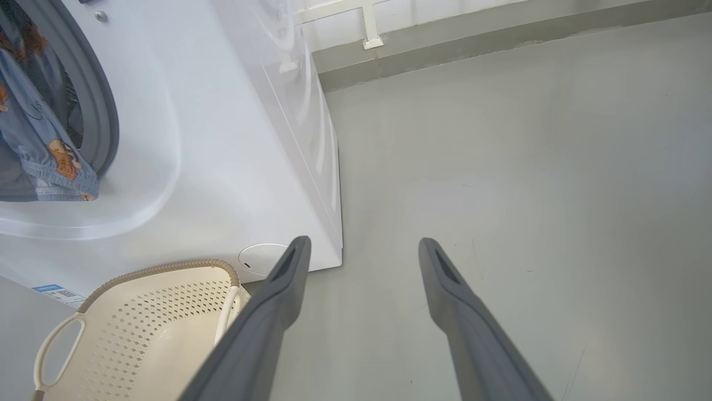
**Question:** Can you tell how far the gasket seen at (x=106, y=112) is from the camera? Measure in cm.
**Answer:** ~25.3 centimeters

**Question:** Depth of the point at (x=73, y=76) from the viewer? Measure in cm.
**Answer:** ~22.5 centimeters

**Question:** Measure the straight-line distance from the point at (x=206, y=143) to the gasket seen at (x=106, y=112). Measure in cm.
**Answer:** ~9.9 centimeters

**Question:** Which has the lower depth value, the point at (x=122, y=213) or the point at (x=551, y=169)?
**Answer:** The point at (x=122, y=213)

**Question:** By what amount is the point at (x=430, y=225) deeper than the point at (x=525, y=290)? Measure in cm.
**Answer:** ~10.7 centimeters

**Question:** Identify whichever of the point at (x=342, y=206) and the point at (x=206, y=143) lies farther from the camera.
**Answer:** The point at (x=342, y=206)

**Question:** Find the real distance, not the image one, between the point at (x=342, y=206) and the point at (x=551, y=169). Measure in cm.
**Answer:** ~40.7 centimeters

